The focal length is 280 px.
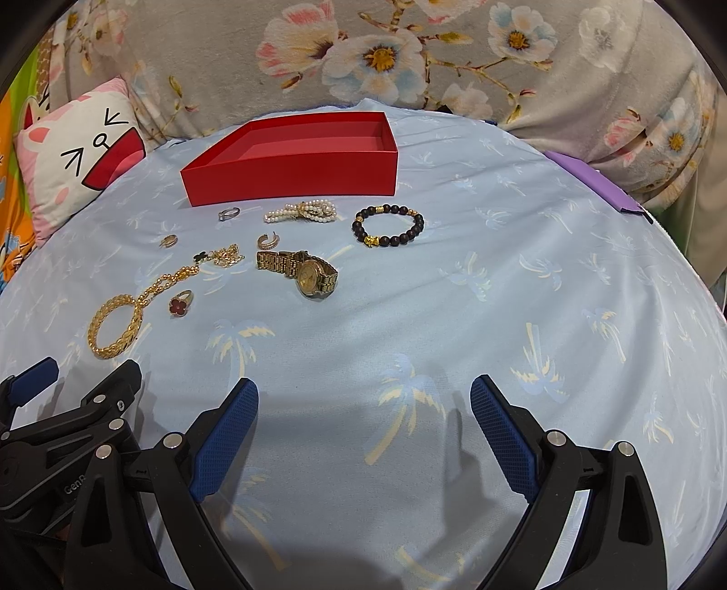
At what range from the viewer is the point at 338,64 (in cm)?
43.1

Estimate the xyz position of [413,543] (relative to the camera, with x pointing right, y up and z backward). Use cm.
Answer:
(2.0, -9.8, -8.4)

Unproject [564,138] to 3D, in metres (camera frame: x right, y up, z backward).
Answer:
(0.488, 0.410, -0.468)

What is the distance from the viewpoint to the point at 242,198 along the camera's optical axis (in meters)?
0.27

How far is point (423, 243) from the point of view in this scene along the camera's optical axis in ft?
0.72

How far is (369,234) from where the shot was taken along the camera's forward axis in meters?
0.23

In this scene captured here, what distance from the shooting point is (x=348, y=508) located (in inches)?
3.76

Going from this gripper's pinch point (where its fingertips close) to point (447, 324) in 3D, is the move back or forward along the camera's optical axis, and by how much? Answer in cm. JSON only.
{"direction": "forward", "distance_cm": 3.5}

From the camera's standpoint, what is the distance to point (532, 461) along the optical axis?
0.06m

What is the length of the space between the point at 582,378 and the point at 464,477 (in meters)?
0.10

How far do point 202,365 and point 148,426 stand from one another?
0.05 meters

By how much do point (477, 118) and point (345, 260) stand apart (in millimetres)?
592

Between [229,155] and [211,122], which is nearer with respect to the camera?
[229,155]

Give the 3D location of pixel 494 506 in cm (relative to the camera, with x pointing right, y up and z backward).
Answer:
(5.8, -9.0, -9.2)

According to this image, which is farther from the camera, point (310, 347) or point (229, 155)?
point (229, 155)

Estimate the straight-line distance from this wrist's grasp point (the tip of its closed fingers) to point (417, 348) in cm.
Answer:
3.8

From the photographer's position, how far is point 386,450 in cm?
11.4

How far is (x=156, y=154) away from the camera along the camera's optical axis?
0.42 metres

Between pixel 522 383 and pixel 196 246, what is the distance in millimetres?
273

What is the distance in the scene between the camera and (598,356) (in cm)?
14.4

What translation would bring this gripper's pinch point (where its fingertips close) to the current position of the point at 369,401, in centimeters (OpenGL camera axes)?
(0.1, -1.0, -0.2)

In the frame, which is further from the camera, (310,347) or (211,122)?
(211,122)

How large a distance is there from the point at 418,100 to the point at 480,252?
0.52 metres

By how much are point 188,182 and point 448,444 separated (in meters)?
0.34

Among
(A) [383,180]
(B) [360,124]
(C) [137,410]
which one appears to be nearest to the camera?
(C) [137,410]

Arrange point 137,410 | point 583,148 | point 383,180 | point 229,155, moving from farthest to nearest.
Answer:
1. point 583,148
2. point 229,155
3. point 383,180
4. point 137,410

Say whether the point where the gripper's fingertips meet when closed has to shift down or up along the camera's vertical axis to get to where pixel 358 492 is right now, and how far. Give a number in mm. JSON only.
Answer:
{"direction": "down", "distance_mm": 43}
